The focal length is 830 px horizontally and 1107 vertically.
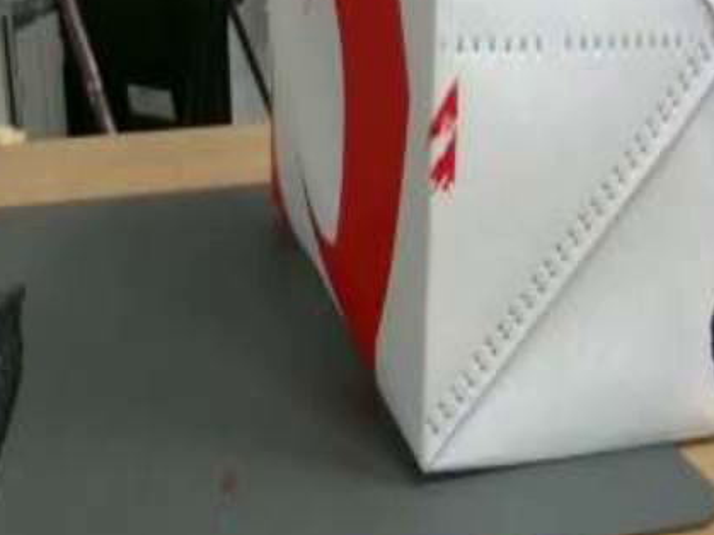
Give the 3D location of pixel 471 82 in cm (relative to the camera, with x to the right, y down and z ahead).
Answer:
(3.0, -3.7, 22.3)

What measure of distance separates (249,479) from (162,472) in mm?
29

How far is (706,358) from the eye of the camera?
25.3 centimetres

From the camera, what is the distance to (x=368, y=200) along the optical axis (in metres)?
0.275

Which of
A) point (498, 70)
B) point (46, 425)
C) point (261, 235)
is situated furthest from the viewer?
point (261, 235)

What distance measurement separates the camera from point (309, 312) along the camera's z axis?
14.65 inches

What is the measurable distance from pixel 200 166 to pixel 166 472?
0.447 m

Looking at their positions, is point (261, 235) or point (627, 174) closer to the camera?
point (627, 174)

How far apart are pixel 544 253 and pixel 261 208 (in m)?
0.321

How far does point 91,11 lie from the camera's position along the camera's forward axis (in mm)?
2756

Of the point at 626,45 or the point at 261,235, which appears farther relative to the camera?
the point at 261,235

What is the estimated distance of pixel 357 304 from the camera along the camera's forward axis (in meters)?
0.294

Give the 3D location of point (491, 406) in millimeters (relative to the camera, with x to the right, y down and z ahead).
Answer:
(38, 30, 242)

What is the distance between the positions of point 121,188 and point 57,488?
15.23 inches

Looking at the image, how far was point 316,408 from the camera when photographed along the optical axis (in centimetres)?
28.7

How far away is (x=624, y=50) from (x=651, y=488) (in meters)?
0.092

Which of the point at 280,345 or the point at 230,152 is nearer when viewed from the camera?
the point at 280,345

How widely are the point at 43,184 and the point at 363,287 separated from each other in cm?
42.9

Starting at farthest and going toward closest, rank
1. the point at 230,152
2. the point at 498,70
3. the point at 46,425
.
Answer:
1. the point at 230,152
2. the point at 46,425
3. the point at 498,70

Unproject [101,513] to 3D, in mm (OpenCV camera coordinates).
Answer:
(-74, 53, 233)

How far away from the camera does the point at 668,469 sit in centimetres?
24.7

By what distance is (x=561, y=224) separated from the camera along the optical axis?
0.774 feet

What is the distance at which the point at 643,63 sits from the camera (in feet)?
0.759
